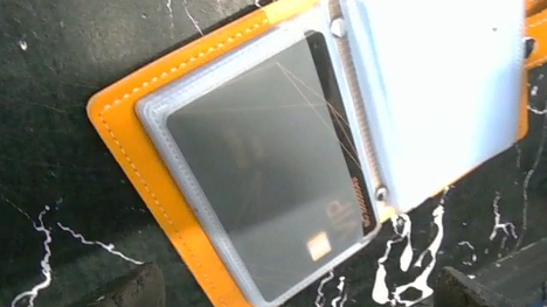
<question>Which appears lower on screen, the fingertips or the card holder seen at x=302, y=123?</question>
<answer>The fingertips.</answer>
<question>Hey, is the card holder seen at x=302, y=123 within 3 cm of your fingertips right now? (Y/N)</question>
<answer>N.</answer>
